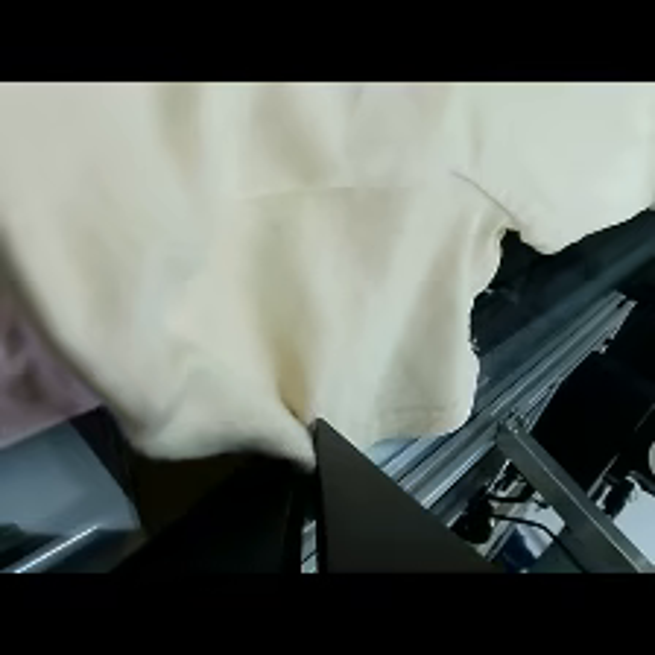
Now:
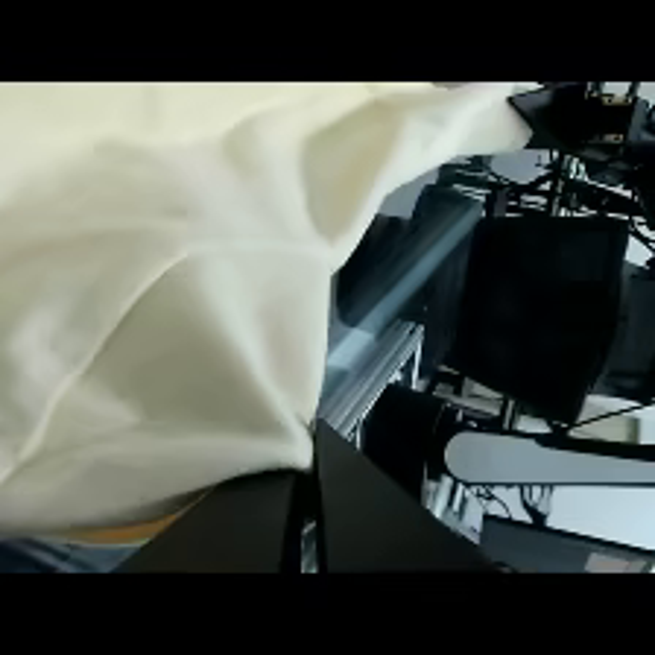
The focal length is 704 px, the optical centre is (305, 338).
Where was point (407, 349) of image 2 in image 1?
[614, 323]
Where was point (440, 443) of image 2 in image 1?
[641, 442]
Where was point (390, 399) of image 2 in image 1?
[592, 371]
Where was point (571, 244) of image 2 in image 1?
out of view
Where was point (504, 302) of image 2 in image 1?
out of view
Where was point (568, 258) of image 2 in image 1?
out of view
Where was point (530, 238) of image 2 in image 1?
out of view
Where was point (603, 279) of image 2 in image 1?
out of view
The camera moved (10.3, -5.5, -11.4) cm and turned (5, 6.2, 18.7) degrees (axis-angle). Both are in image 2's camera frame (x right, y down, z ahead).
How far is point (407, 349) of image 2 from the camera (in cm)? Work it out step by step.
In image 1: (614, 323)
Lens distortion: small
With the camera's turn undone = (614, 323) rotated by (-5, -6.2, -18.7) degrees = (517, 301)
Shift in x = 517 − 407 = 110 px
Pixels from centre = 517 − 305 = 212 px
Depth = (focal length × move right − pixels from centre × move ahead) / shift = (704 × 10.3 − 212 × (-11.4)) / 110 = (7251.2 − (-2416.8)) / 110 = 9668 / 110 = 87.9 cm
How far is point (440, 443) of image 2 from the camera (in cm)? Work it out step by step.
In image 1: (641, 442)
Lens distortion: small
With the camera's turn undone = (641, 442) rotated by (-5, -6.2, -18.7) degrees = (580, 400)
Shift in x = 580 − 440 = 140 px
Pixels from centre = 580 − 305 = 275 px
Depth = (focal length × move right − pixels from centre × move ahead) / shift = (704 × 10.3 − 275 × (-11.4)) / 140 = (7251.2 − (-3135)) / 140 = 10386.2 / 140 = 74.2 cm
